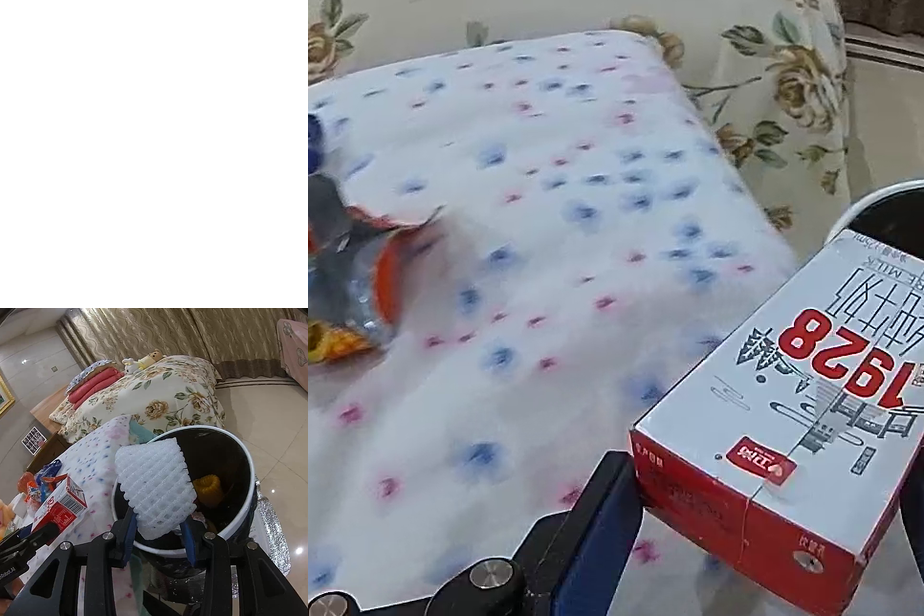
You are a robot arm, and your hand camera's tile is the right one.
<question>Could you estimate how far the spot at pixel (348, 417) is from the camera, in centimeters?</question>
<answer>17.2</answer>
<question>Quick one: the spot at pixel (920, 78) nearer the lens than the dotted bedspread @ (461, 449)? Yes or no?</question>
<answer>No.</answer>
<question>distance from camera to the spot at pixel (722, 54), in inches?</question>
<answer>30.1</answer>
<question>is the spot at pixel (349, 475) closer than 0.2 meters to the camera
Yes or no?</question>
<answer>Yes.</answer>
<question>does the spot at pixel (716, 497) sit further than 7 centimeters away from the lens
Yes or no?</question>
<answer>Yes.</answer>
